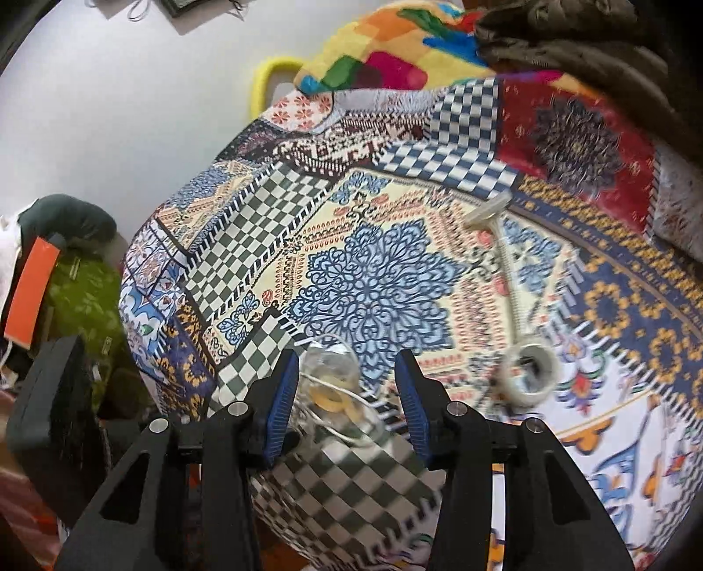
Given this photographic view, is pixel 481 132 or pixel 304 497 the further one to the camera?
pixel 481 132

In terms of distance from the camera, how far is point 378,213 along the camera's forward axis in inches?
9.29

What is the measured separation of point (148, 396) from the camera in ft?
2.623

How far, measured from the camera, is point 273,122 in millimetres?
500

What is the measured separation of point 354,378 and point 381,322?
4.3 cm

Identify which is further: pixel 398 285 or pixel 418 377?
pixel 398 285

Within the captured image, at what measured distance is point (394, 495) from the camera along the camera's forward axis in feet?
0.416

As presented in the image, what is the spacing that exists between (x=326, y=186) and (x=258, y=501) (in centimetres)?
31.5

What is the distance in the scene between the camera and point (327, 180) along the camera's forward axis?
0.293 meters

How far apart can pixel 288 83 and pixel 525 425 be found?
1.399 meters

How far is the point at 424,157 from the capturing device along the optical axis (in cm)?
24.7

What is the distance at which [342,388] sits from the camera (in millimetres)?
167

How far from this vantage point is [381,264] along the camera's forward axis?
20.7 cm

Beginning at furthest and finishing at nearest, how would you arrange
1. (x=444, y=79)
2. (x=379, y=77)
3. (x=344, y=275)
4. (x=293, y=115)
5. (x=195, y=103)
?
1. (x=195, y=103)
2. (x=293, y=115)
3. (x=379, y=77)
4. (x=444, y=79)
5. (x=344, y=275)

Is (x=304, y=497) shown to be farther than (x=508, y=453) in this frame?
Yes

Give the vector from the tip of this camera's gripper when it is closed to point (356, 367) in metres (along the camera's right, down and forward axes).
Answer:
(0.008, 0.015, 0.047)

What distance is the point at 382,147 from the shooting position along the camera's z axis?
0.283 metres

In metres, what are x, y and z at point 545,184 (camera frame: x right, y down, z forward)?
(0.178, -0.093, 0.176)

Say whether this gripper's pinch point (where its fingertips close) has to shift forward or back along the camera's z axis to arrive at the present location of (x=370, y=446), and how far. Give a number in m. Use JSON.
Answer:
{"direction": "forward", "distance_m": 0.019}

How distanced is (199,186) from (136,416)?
1030mm

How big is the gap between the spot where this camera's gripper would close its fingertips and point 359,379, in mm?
49

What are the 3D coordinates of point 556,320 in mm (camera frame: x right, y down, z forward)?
(137, 20, 134)

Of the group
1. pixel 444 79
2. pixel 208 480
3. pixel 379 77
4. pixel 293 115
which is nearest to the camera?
pixel 208 480

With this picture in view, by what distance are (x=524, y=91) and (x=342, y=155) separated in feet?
0.797

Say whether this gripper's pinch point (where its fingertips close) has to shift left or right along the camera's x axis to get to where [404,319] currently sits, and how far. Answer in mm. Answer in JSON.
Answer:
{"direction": "right", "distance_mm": 41}

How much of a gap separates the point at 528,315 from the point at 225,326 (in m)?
0.255

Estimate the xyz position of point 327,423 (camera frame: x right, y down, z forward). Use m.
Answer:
(-0.010, 0.089, 0.165)
